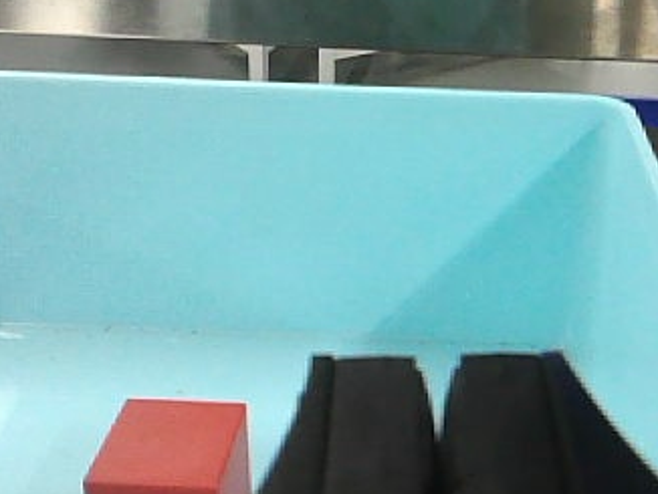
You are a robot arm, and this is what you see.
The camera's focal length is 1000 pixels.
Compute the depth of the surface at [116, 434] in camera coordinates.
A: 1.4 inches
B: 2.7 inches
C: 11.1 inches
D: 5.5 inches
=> C
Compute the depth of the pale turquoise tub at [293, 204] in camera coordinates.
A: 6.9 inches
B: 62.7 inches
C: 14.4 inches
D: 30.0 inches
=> C
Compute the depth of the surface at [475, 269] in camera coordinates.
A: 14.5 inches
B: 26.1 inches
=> A
